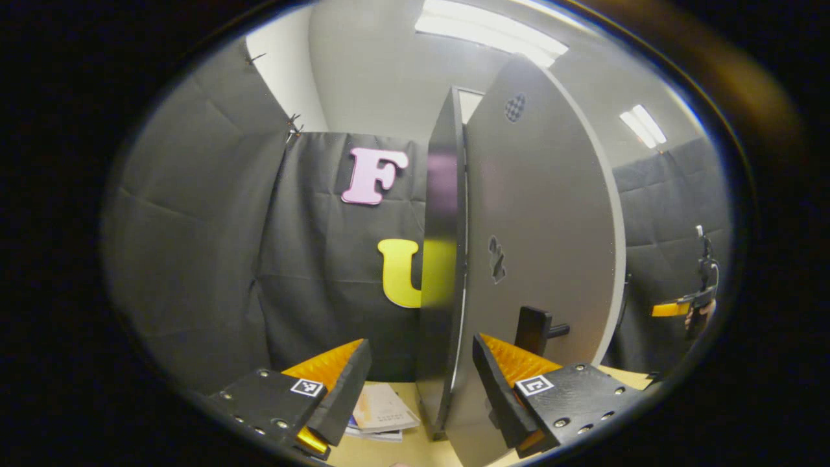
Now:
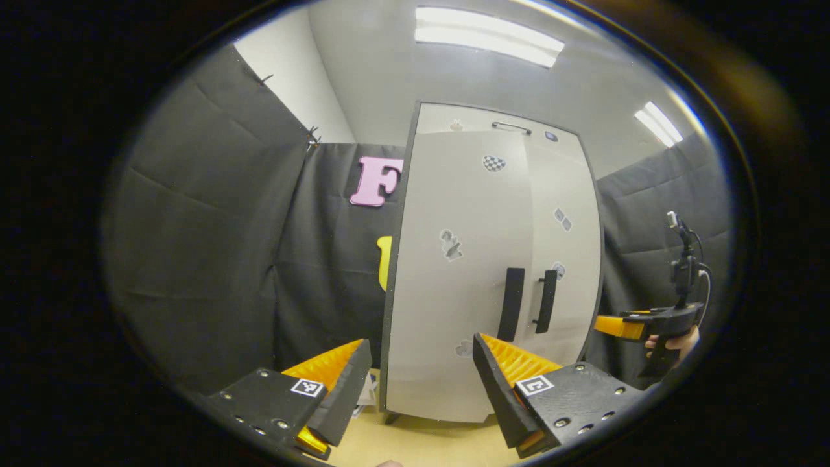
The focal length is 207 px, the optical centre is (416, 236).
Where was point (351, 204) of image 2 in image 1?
[343, 203]
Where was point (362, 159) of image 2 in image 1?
[353, 151]
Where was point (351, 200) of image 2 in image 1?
[343, 197]
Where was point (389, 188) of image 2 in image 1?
[386, 184]
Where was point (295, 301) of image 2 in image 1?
[287, 322]
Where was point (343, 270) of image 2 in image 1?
[341, 282]
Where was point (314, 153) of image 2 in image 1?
[295, 143]
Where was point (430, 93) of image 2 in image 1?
[418, 84]
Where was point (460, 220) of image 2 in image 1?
hidden
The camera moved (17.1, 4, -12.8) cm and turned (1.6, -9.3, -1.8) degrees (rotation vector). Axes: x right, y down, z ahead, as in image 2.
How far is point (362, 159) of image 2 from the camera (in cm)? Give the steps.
Same point in image 1: (353, 151)
Lens distortion: too large to triangulate
Estimated depth ≈ 110.1 cm
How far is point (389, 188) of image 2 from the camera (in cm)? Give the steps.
Same point in image 1: (386, 184)
Lens distortion: too large to triangulate
Estimated depth ≈ 107.3 cm
